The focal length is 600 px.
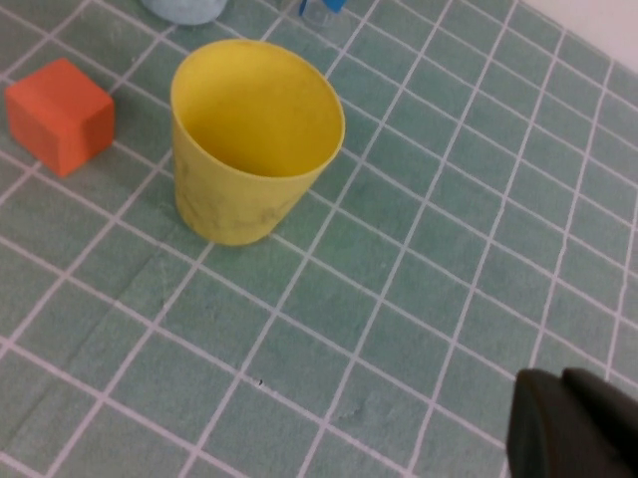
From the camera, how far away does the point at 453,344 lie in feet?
1.162

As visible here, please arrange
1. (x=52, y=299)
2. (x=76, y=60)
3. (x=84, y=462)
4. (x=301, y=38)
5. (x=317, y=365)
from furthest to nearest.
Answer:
(x=301, y=38)
(x=76, y=60)
(x=317, y=365)
(x=52, y=299)
(x=84, y=462)

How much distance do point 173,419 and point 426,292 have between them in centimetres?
16.5

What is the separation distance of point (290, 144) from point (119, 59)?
0.419ft

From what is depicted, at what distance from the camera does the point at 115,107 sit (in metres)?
0.352

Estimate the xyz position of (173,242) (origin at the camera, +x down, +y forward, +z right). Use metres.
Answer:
(-0.002, 0.325, -0.074)

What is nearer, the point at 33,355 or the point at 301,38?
the point at 33,355

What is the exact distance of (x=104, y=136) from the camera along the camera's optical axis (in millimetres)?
325

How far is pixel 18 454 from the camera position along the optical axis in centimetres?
25.8

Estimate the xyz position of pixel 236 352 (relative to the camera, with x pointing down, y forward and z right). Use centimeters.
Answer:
(5.4, 30.8, -3.8)

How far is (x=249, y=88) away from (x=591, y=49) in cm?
38.1

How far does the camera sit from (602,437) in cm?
8.7

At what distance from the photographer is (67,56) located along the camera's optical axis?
0.357 meters

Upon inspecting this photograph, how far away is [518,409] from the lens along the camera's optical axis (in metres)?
0.110

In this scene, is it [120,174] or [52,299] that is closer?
[52,299]

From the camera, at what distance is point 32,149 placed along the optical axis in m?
0.317

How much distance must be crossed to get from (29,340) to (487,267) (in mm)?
269

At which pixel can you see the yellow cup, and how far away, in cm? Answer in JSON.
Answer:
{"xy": [254, 149], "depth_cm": 34.2}
